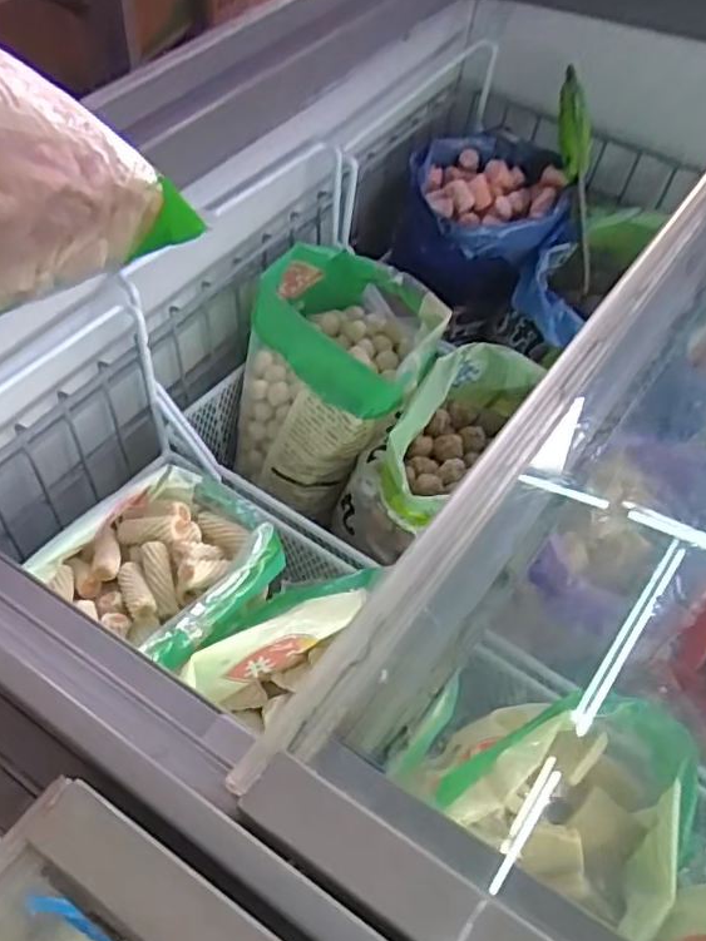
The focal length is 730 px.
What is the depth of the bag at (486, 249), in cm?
77.8
